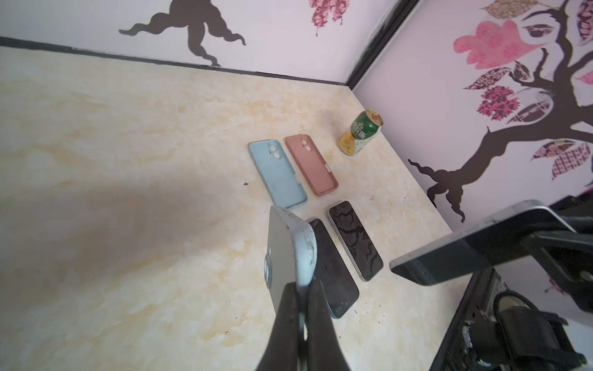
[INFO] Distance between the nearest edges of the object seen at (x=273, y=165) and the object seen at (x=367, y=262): 5 centimetres
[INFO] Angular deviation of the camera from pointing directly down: 43°
